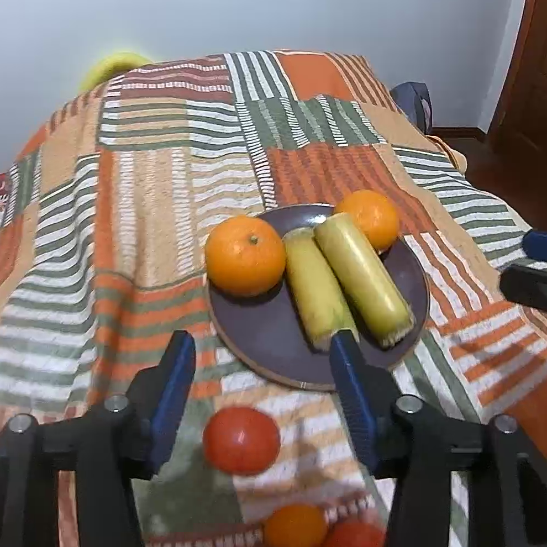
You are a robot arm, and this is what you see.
When you look at this picture and think about how far things are from the camera, which would you say is nearer, the small orange seen at [295, 530] or the striped patchwork quilt seen at [131, 205]?
The small orange
Distance of the red tomato seen at [242, 440] from the lens?
6.9 inches
What would you say the width of the large orange seen at [246, 255] is?
2.5 inches
Compute the depth of the dark round plate seen at [264, 343] in camera coordinates.
10.0 inches
